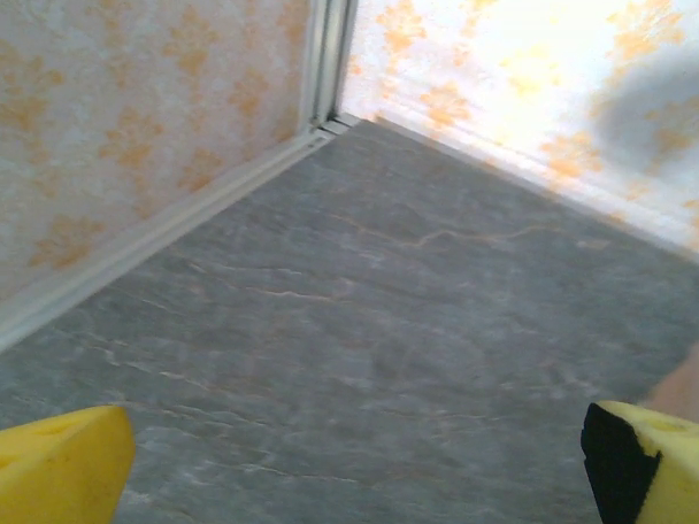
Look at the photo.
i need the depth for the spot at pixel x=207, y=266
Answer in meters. Roughly 0.317 m
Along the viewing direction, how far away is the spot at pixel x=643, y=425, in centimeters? Roughly 7.7 cm
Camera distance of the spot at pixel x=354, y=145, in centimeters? Roughly 47.5 cm
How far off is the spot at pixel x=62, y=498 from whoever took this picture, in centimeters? Roughly 7.5 cm
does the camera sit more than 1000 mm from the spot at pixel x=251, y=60 Nope
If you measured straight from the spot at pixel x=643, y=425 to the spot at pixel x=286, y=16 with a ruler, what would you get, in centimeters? Roughly 47.7 cm
